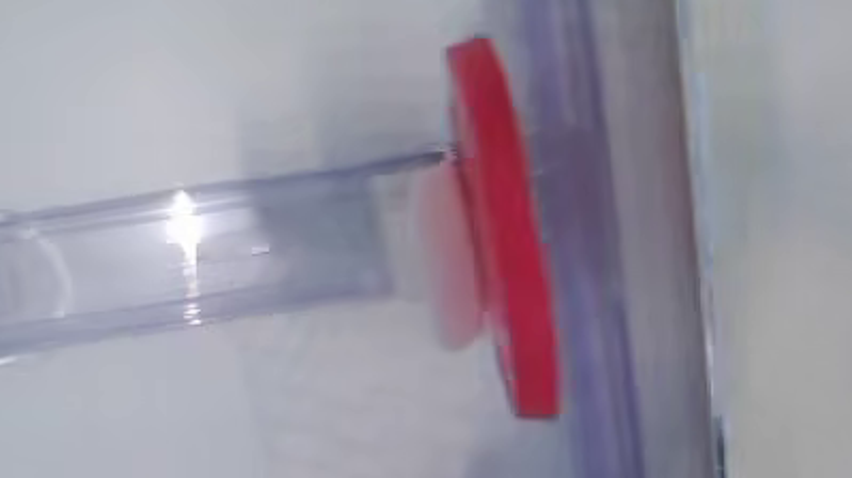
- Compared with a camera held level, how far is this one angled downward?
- About 77 deg.
